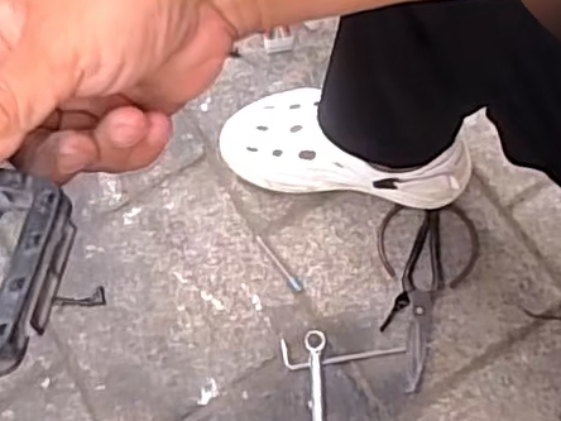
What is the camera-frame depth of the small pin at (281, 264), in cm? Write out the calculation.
Edges: (258, 235), (301, 293)
Physical span parallel to the image plane ≈ 8.4 cm
Apparent span = √((301 − 258)² + (293 − 235)²) = 72 px
Focal length ≈ 800 px
Depth = focal length × physical span / apparent span = 800 × 8.4 / 72 = 93.3 cm
